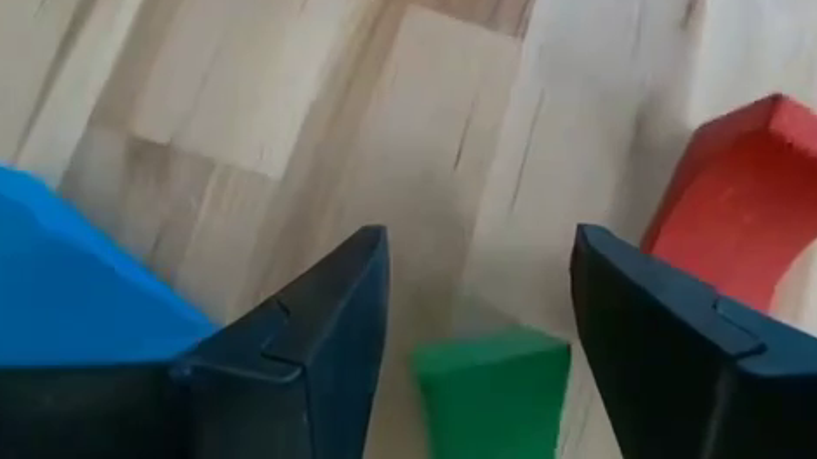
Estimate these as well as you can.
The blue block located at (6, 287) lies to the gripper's left.
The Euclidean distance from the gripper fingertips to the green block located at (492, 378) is 26 millimeters.
